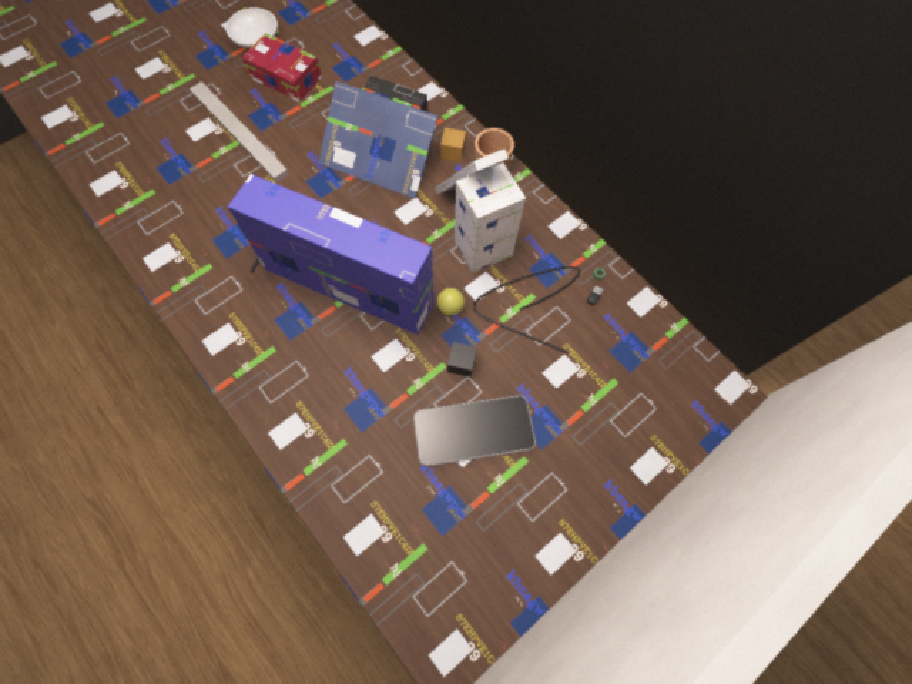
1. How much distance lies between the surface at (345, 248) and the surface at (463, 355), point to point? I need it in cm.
22 cm
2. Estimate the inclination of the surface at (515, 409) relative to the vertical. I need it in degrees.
90°
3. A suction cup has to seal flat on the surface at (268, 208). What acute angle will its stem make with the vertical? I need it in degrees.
0°
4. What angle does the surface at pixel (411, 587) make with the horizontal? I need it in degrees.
0°
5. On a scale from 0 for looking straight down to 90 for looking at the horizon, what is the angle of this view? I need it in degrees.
21°
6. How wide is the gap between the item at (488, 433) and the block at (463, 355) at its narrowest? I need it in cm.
4 cm
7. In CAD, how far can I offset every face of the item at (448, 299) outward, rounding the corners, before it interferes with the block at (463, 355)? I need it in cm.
5 cm
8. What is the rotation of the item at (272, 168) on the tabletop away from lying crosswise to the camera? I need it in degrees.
48°
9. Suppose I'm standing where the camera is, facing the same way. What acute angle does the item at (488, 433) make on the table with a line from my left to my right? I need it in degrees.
9°
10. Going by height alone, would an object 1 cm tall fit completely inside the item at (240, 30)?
yes
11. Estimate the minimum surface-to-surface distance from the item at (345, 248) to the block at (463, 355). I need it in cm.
6 cm
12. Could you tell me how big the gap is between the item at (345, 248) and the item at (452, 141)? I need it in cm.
25 cm
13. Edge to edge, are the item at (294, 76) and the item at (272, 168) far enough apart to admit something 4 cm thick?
yes
